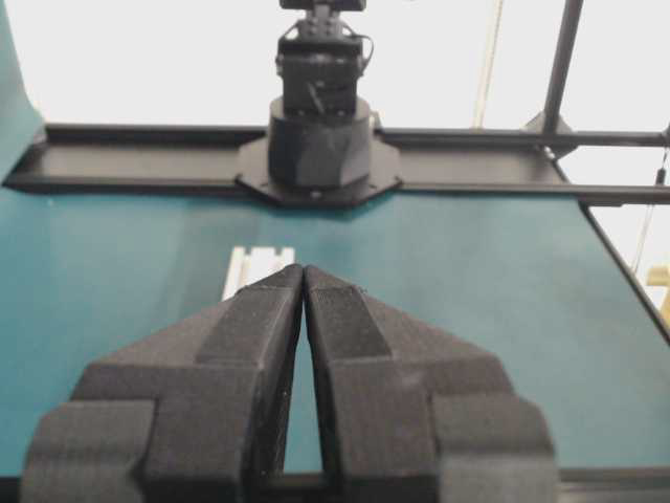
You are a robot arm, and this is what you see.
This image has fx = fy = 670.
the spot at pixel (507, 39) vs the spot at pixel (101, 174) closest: the spot at pixel (101, 174)
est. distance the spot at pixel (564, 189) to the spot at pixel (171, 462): 78.5cm
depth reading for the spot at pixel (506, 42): 101.2cm
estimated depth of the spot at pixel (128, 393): 9.1cm
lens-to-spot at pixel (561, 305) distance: 60.6cm
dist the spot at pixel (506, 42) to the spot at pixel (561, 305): 54.8cm
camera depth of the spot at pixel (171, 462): 7.9cm
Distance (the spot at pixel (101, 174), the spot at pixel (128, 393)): 79.8cm
